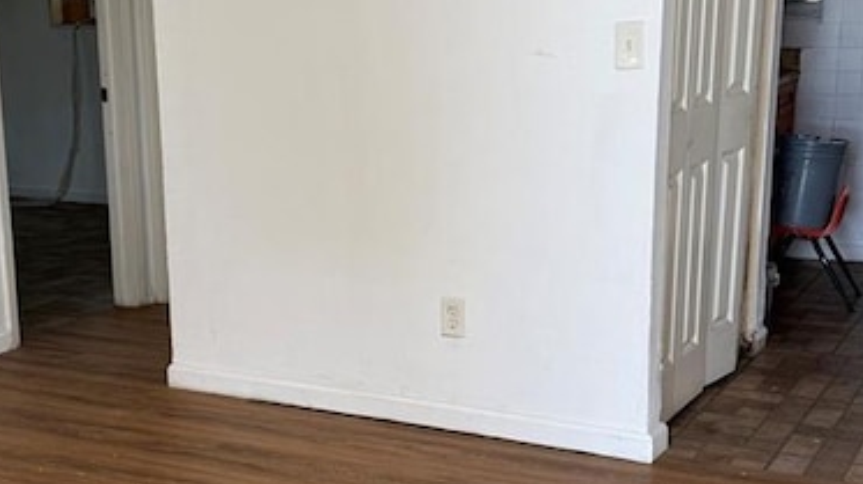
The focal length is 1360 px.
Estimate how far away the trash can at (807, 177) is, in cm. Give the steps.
Endpoints: (810, 135), (810, 230)
True size ~ 39.2 cm
Size in pixels = 230 - 135 = 95 px
Distance = focal length * true size / size in pixels = 1360 * 39.2 / 95 = 561.2 cm
